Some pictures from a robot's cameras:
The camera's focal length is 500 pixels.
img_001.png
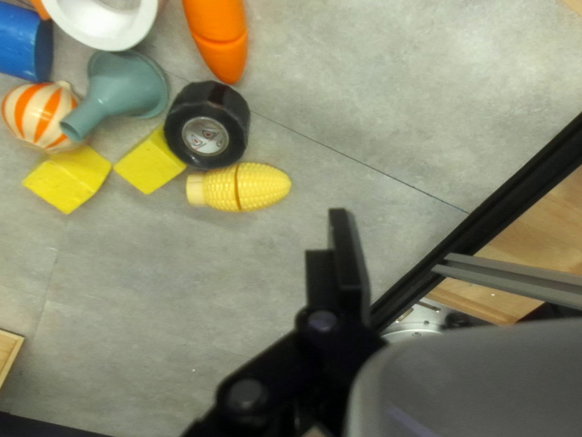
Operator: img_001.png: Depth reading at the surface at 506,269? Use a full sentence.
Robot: In camera coordinates, the surface at 506,269 has a depth of 0.362 m.
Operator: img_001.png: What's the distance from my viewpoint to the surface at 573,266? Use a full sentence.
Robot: The camera depth at the surface at 573,266 is 0.444 m.
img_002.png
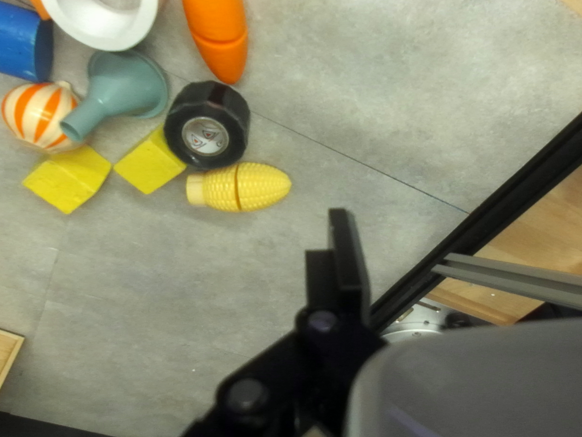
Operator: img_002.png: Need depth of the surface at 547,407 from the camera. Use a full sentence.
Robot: In camera coordinates, the surface at 547,407 has a depth of 0.067 m.
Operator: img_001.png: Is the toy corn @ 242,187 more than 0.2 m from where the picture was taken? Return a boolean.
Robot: true
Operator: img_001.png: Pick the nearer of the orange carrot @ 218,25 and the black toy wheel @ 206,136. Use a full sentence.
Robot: Of the black toy wheel @ 206,136 and the orange carrot @ 218,25, the one nearer the lens is the orange carrot.
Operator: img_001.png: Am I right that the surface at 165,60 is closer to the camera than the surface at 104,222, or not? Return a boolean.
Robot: true
